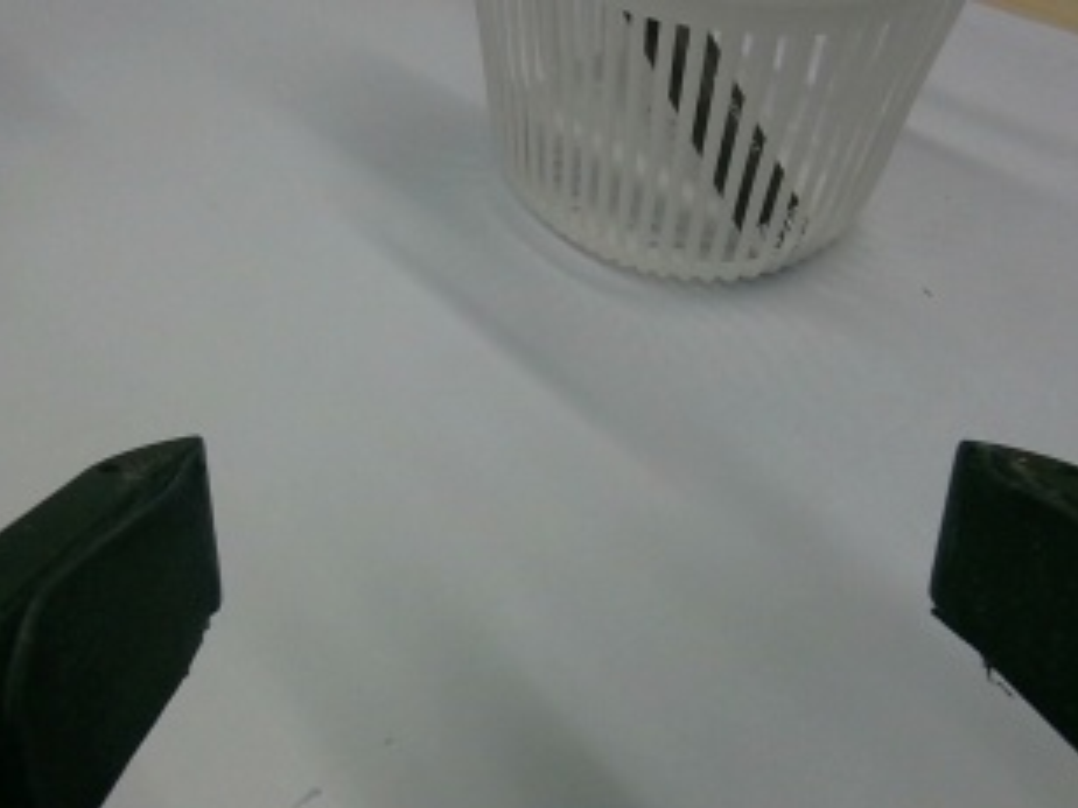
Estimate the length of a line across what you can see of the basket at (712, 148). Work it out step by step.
Real size ≈ 11.4 cm
Edge pixels: (498, 141), (894, 141)
Size in pixels = 894 - 498 = 396 px
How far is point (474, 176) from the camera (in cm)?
27.3
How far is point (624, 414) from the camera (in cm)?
20.9
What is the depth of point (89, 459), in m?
0.211
